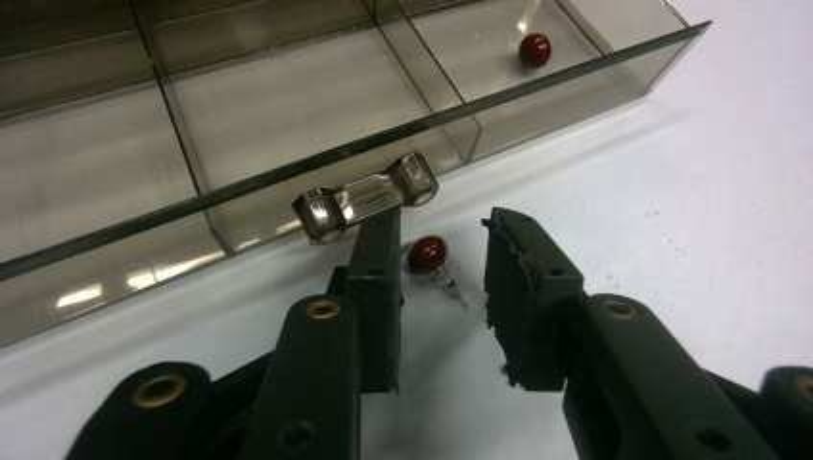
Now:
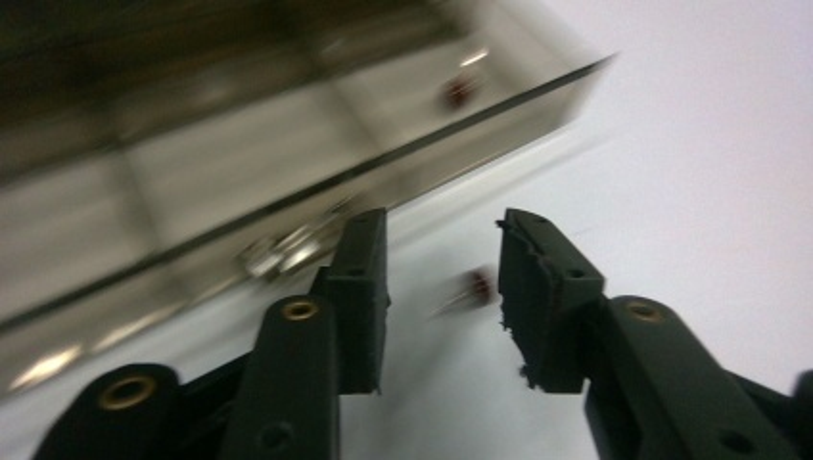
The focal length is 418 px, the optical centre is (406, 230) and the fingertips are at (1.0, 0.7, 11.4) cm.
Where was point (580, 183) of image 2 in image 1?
[653, 160]
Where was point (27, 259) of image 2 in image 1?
[65, 190]
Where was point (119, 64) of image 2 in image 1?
out of view
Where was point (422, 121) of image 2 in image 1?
[485, 80]
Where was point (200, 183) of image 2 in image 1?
[242, 125]
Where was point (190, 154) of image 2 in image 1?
[233, 93]
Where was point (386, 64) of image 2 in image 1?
[445, 14]
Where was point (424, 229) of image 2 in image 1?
[478, 197]
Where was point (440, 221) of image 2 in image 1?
[496, 190]
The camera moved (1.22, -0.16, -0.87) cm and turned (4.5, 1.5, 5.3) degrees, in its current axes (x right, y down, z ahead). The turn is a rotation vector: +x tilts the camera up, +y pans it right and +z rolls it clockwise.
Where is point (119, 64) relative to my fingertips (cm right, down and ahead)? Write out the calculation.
In image 1: out of view, so can't triangulate
Estimated depth ~ 15.2 cm
Right of the camera ~ -10.6 cm
Down from the camera ~ -6.1 cm
Offset = (right, down, depth) - fingertips = (-10.6, -6.1, 15.2) - (1.0, 0.7, 11.4) = (-11.6, -6.8, 3.8) cm
Between the fingers? no
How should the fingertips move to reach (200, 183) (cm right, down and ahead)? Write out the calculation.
In image 1: (242, 125)
Lens distortion: small
Corrected for the turn = (242, 125) rotated by (-4.5, -1.5, -5.3) degrees = (224, 174)
Parallax in x = 224 - 200 = 24 px
Pixels from centre = 224 - 406 = -182 px
Depth = (focal length * move right - pixels from centre * move ahead) / parallax = (418 * 1.22 - (-182) * (-0.87)) / 24 = (509.96 - 158.34) / 24 = 351.62 / 24 = 14.7 cm
Right of the camera = (x - centre x) * depth / focal length = (200 - 406) * 14.7 / 418 = -7.2 cm
Down from the camera = (y - centre y) * depth / focal length = (183 - 230) * 14.7 / 418 = -1.7 cm
Offset = (right, down, depth) - fingertips = (-7.2, -1.7, 14.7) - (1.0, 0.7, 11.4) = (-8.2, -2.4, 3.3) cm
Between the fingers? no
